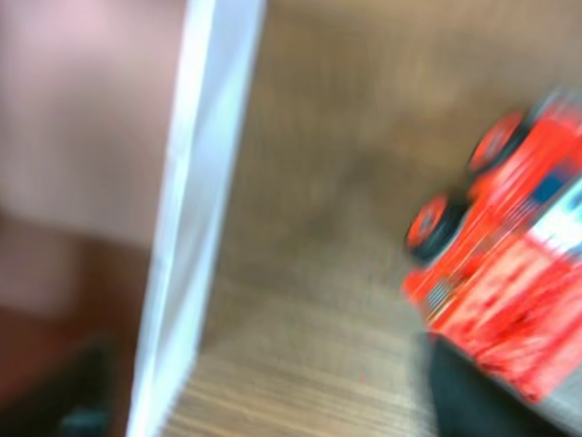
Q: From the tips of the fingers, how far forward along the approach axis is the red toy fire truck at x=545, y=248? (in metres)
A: 0.050
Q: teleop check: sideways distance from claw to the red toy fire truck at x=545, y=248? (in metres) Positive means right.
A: 0.087
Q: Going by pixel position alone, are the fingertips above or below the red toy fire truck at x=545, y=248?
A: below
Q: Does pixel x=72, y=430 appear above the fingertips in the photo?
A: no
